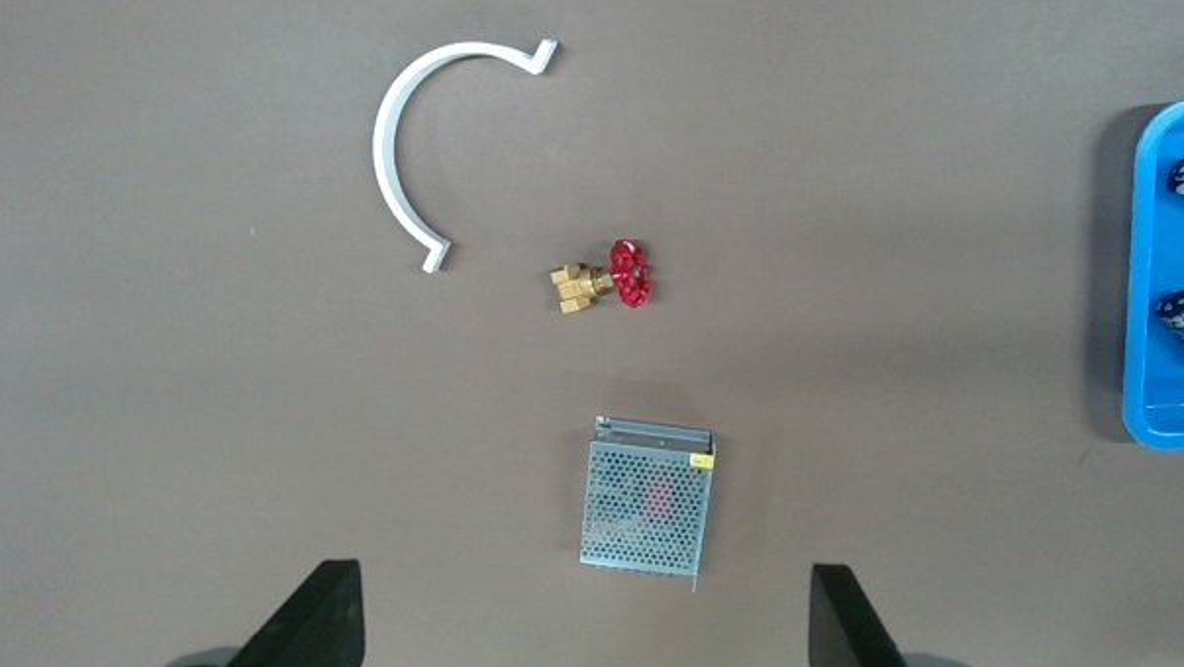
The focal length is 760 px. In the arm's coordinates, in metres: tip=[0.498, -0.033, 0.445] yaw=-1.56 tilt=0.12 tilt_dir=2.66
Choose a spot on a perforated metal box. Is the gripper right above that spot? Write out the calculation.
Perforated metal box: at (651, 471)
Where the gripper would land: (653, 285)
Error right in the image ≈ -0.003 m
Error up in the image ≈ -0.146 m
Image right, in the arm's axes = (cos(yaw), sin(yaw)) = (cos(-1.56), sin(-1.56)) = (0.011, -1.000)
Image up, in the arm's axes = (-sin(yaw), cos(yaw)) = (1.000, 0.011)
Move = error right × image right + error up × image up = -0.003 × (0.011, -1.000) + (-0.146) × (1.000, 0.011) = (-0.146, 0.001) m
Target = tip + move = (0.498, -0.033) + (-0.146, 0.001) = (0.352, -0.032) m
Distance to move = √((-0.146)² + 0.001²) = 0.146 m
Lined up (within 0.02 m)? 0.146 ≥ 0.02, so no
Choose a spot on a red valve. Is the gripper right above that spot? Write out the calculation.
Red valve: at (630, 269)
Where the gripper would land: (653, 285)
Error right in the image ≈ -0.016 m
Error up in the image ≈ 0.017 m
Image right, in the arm's axes = (cos(yaw), sin(yaw)) = (cos(-1.56), sin(-1.56)) = (0.011, -1.000)
Image up, in the arm's axes = (-sin(yaw), cos(yaw)) = (1.000, 0.011)
Move = error right × image right + error up × image up = -0.016 × (0.011, -1.000) + 0.017 × (1.000, 0.011) = (0.017, 0.016) m
Target = tip + move = (0.498, -0.033) + (0.017, 0.016) = (0.515, -0.017) m
Distance to move = √(0.017² + 0.016²) = 0.023 m
Lined up (within 0.02 m)? 0.023 ≥ 0.02, so no
